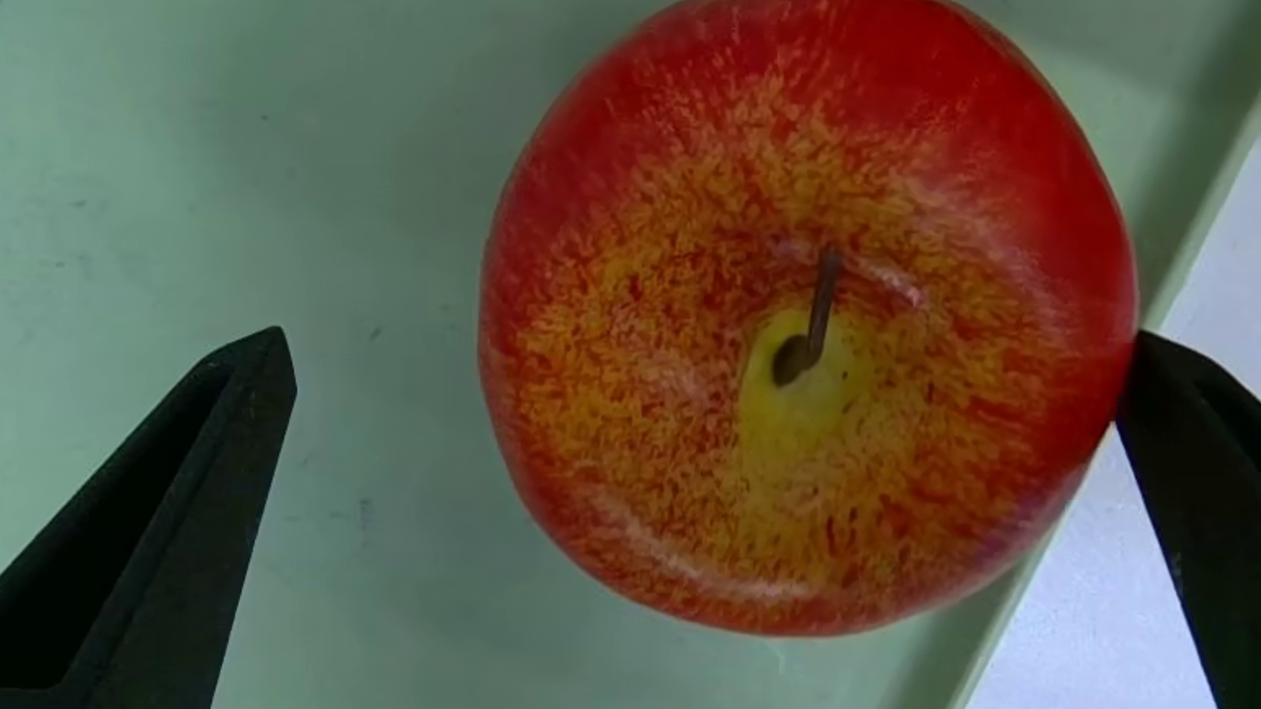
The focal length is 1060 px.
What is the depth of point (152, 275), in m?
0.176
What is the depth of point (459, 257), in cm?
17.3
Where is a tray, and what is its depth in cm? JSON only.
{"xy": [126, 141], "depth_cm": 17.0}
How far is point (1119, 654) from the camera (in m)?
0.188
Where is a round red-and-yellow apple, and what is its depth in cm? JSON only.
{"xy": [815, 128], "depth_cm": 9.8}
